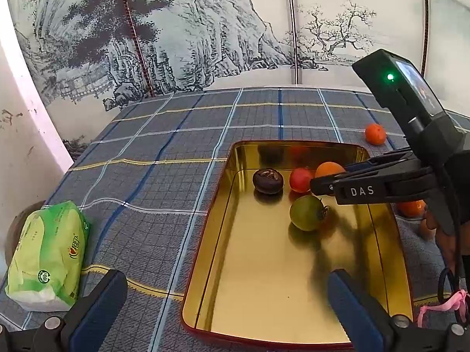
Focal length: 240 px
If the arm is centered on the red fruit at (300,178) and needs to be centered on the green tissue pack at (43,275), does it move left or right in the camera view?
left
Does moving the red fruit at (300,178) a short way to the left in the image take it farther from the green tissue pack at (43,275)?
no
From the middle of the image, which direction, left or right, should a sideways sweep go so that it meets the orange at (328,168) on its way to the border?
right
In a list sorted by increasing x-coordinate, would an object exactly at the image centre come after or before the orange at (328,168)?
before
